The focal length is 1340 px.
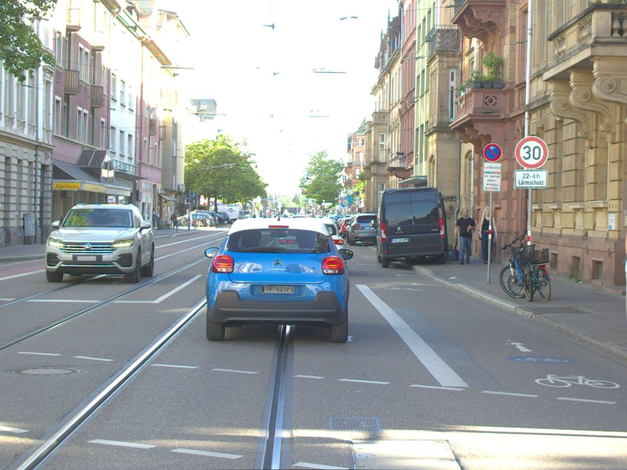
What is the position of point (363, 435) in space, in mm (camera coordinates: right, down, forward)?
(348, 1400, 9427)

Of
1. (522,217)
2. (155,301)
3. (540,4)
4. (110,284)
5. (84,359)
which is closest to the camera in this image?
(84,359)

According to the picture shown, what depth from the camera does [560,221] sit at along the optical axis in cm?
3506

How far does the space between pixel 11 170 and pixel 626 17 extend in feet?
102

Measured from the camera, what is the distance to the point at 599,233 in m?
29.8

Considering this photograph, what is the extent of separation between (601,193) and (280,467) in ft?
73.2

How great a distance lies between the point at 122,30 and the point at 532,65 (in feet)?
142

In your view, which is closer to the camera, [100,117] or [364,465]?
[364,465]

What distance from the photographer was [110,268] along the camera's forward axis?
28650mm

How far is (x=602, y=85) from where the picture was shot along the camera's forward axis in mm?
27053

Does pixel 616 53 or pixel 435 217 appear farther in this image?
pixel 435 217

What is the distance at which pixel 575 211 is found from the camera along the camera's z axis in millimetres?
33378

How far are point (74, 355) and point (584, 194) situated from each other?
20.5 metres

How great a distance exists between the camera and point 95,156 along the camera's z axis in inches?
2727

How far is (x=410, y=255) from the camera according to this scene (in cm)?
4235

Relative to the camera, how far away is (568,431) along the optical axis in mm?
9946

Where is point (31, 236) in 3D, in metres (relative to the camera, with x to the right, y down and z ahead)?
(-11.44, 0.06, 54.32)

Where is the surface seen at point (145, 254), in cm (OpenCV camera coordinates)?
(-359, 41, 2875)

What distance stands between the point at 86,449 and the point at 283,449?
1333 mm

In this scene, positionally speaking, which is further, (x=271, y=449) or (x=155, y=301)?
(x=155, y=301)

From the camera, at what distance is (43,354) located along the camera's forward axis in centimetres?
1392

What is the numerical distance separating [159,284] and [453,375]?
49.3 ft

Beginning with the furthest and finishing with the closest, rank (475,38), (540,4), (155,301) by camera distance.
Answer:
(475,38) > (540,4) > (155,301)
